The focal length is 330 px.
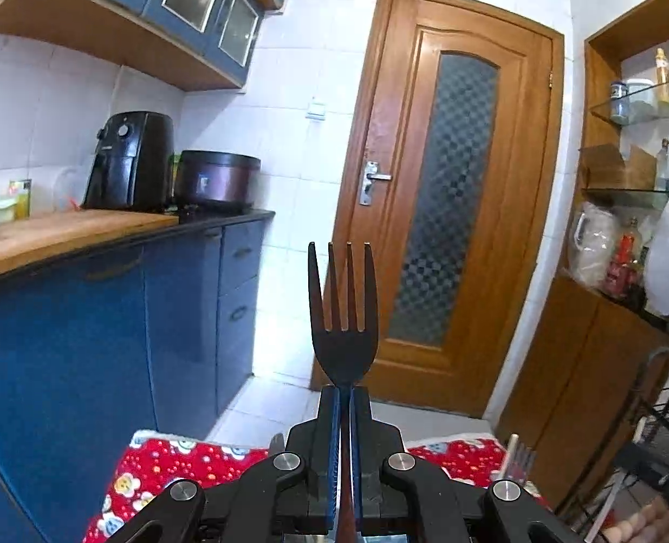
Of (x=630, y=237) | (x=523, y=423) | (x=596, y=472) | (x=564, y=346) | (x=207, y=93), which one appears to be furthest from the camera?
(x=207, y=93)

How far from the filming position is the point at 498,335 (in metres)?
1.35

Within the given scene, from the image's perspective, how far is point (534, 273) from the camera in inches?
49.98

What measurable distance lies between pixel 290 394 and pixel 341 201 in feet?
2.90

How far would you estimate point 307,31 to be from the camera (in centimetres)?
118.7

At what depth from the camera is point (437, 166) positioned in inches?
49.45

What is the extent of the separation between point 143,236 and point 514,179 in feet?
4.32

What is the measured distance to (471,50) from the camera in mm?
1114

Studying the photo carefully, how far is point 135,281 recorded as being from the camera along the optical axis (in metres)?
0.60

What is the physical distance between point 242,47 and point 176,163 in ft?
1.81

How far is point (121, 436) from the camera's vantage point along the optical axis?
566 millimetres

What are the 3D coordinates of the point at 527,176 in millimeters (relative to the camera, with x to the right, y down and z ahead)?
(798, -421, 1196)

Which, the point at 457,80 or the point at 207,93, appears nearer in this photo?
the point at 457,80

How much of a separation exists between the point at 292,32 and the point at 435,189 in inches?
37.08

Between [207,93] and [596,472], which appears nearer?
[596,472]

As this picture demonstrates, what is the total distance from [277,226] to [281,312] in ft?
1.26

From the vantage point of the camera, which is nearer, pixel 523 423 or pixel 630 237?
pixel 630 237

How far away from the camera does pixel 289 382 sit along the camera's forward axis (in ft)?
5.06

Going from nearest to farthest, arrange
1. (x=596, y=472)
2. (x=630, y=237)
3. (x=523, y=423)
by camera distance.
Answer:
(x=596, y=472) → (x=630, y=237) → (x=523, y=423)

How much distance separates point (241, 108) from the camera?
51.10 inches

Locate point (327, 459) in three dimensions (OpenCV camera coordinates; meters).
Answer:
(-0.002, 0.048, 0.076)

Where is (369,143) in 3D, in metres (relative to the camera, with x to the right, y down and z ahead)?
(0.135, -0.517, 1.266)

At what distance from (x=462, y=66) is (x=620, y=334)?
1.17m
